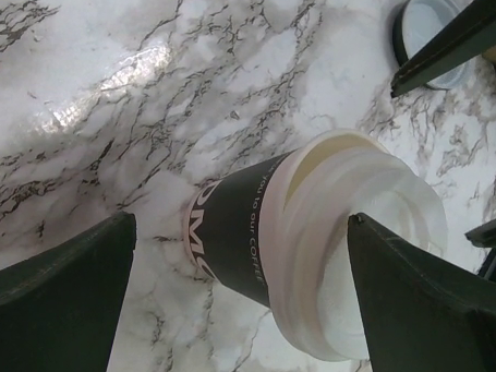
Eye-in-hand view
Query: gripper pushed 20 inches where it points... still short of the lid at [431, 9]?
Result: No.
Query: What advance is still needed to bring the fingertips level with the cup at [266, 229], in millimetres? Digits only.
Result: 7
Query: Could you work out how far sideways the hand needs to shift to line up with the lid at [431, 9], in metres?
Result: 0.170 to the right
